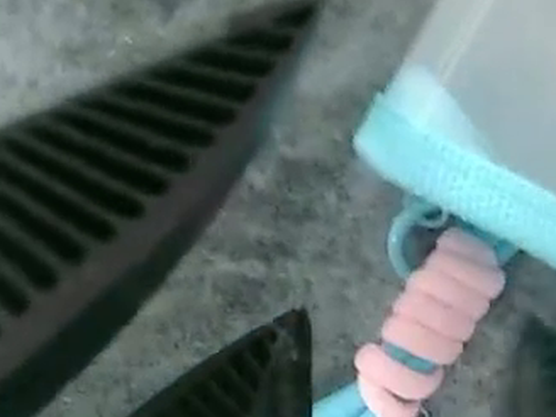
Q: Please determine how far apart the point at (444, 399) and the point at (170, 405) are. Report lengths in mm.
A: around 71 mm
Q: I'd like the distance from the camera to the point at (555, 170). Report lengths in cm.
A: around 14.1 cm
